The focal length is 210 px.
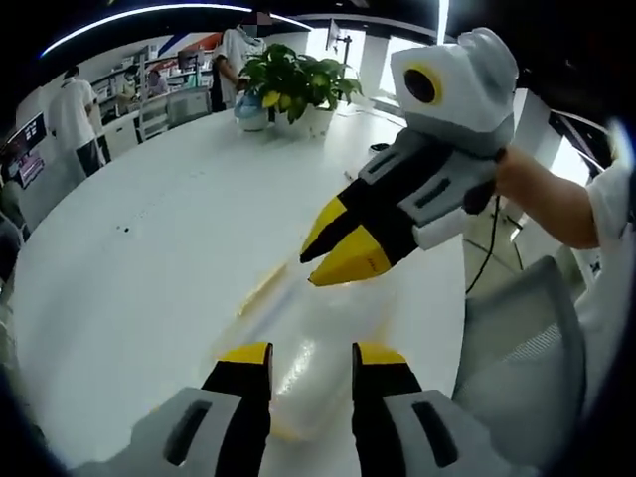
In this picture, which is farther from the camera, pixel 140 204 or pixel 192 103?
pixel 192 103

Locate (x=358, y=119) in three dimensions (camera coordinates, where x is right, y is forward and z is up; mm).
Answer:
(243, 1004, 706)

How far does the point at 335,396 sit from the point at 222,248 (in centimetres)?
24.6

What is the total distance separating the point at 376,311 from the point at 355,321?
0.033 m

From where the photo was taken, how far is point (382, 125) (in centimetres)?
100.2

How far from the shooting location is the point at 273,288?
259mm

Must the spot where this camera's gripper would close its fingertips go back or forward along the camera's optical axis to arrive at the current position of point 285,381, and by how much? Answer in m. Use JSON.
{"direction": "forward", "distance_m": 0.060}

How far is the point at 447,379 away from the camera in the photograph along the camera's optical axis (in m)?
0.191

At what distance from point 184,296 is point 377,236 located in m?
0.245

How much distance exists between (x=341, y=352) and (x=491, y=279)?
78.76 inches

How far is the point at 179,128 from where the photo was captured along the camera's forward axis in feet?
2.350

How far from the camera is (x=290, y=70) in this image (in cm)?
43.6

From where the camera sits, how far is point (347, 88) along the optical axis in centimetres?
51.4

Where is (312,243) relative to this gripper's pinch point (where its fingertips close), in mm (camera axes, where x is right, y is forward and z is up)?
(1, 18, 52)

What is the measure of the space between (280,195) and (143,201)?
32.0 cm

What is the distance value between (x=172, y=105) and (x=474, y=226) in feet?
12.603

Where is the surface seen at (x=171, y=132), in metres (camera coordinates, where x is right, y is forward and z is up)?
(-0.642, 0.676, 0.509)

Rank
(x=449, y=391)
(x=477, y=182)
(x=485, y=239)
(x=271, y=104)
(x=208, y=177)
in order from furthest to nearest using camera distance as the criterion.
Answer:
1. (x=485, y=239)
2. (x=271, y=104)
3. (x=208, y=177)
4. (x=449, y=391)
5. (x=477, y=182)

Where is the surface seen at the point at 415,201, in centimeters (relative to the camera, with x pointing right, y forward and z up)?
(5.6, 10.6, 2.5)

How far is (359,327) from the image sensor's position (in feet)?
0.779

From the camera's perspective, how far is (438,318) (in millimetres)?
253

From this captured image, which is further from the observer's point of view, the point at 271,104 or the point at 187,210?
the point at 271,104

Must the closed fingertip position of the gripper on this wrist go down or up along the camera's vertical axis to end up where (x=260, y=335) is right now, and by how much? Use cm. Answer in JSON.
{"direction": "down", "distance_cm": 4.9}

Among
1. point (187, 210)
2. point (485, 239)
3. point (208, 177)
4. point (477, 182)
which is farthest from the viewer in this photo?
point (485, 239)

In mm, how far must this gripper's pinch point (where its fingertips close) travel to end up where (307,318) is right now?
119

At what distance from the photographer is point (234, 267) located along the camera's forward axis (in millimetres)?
272
